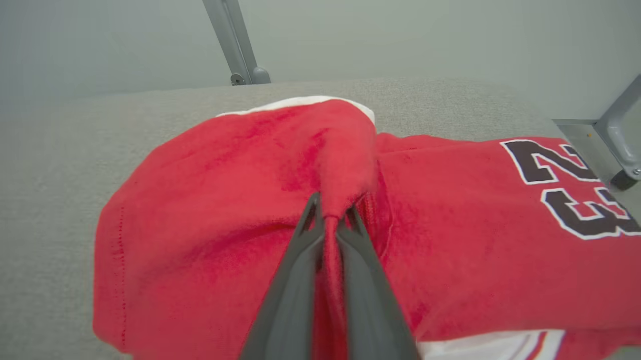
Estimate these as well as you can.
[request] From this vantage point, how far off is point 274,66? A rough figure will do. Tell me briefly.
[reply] About 63 centimeters from the camera.
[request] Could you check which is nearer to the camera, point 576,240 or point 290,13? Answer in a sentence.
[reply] Point 576,240 is nearer the lens.
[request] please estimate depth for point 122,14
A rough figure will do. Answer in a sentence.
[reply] The depth is 54 centimeters.
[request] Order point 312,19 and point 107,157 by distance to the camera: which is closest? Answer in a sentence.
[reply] Point 107,157 is nearer the lens.
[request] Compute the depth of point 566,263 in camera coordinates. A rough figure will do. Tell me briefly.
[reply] 14 centimeters, roughly.
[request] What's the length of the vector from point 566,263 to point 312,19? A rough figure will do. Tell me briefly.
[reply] Looks like 59 centimeters.
